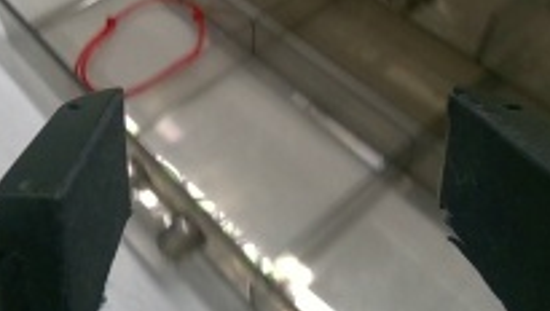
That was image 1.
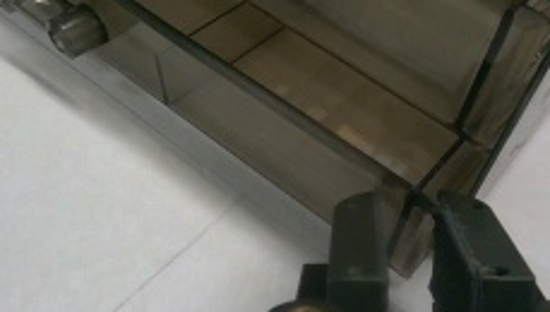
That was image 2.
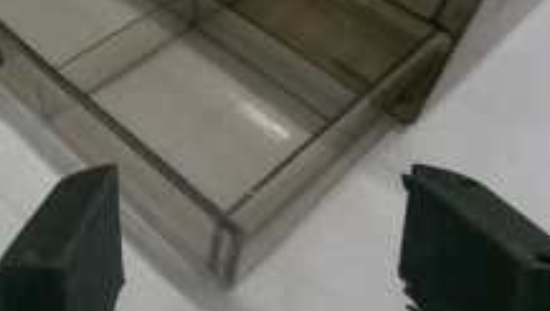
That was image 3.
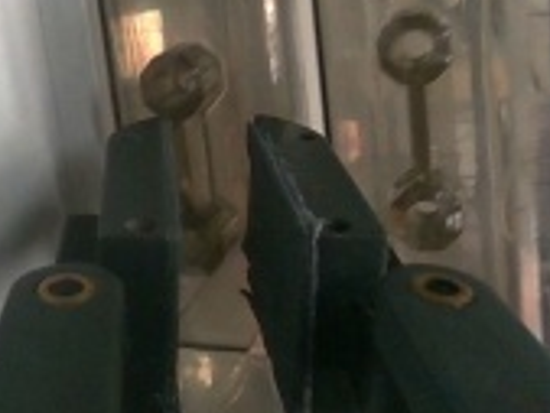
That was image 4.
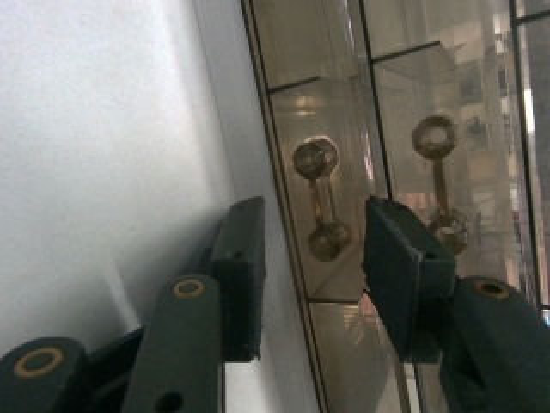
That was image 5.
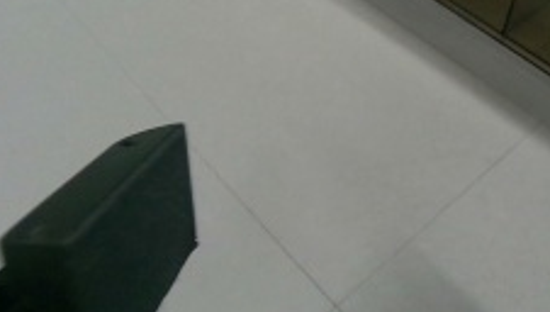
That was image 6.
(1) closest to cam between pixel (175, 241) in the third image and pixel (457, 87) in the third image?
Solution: Pixel (175, 241) in the third image is closer to the camera.
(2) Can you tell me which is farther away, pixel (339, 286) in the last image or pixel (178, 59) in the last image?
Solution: Pixel (178, 59) in the last image is the more distant one.
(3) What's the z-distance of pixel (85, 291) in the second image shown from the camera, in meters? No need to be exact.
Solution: Looks like 0.12 m.
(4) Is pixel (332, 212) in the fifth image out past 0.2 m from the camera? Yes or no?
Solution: No.
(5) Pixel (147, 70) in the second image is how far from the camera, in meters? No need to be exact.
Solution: 0.14 m or so.
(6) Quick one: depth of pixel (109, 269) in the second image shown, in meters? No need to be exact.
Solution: Estimated at 0.12 m.
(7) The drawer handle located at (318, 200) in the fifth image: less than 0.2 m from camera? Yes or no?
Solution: Yes.
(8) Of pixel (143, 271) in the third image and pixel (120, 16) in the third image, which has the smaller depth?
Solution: Pixel (143, 271) in the third image, it seems.
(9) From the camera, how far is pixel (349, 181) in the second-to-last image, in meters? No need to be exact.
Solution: Maybe 0.10 m.
